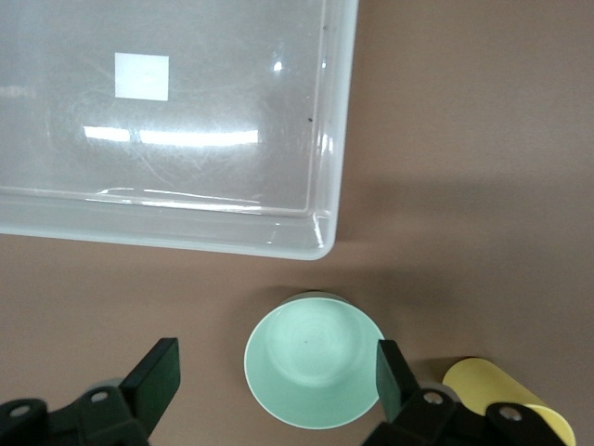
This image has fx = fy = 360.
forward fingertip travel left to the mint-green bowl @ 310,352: 17 centimeters.
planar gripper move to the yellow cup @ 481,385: 16 centimeters right and 8 centimeters down.
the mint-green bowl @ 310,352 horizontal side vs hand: Right.
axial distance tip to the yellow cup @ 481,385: 12 centimeters.
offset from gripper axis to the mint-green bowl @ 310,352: 2 centimeters right and 7 centimeters down.
